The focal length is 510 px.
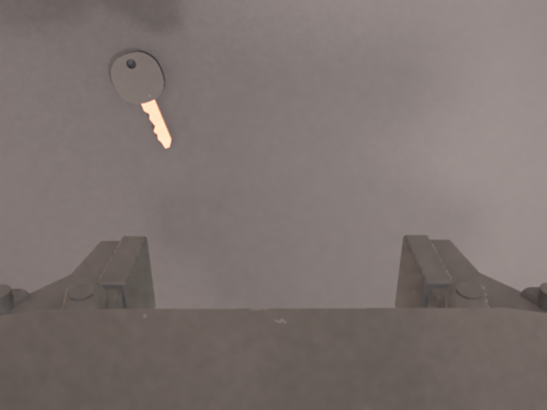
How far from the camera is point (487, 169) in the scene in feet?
0.77

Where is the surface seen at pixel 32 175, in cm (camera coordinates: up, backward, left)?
(1.4, -23.4, 11.1)

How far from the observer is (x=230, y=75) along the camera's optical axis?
21.5 centimetres

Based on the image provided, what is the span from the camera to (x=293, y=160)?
232 mm

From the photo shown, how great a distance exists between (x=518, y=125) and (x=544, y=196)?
0.132 feet

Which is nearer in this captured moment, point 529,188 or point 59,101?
point 59,101

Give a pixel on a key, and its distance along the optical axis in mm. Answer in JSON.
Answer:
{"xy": [142, 87], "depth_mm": 214}

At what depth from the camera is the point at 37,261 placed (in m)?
0.25

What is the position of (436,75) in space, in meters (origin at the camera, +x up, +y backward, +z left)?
(0.055, -0.216, -0.069)

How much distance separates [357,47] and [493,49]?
0.187 ft

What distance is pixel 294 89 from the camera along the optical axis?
218mm

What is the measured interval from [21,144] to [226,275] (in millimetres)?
113

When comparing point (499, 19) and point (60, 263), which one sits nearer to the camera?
point (499, 19)

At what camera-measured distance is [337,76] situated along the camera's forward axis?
216 millimetres

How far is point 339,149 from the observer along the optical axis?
0.23m

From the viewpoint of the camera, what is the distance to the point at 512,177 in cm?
23.7

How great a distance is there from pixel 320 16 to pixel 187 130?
2.93 inches
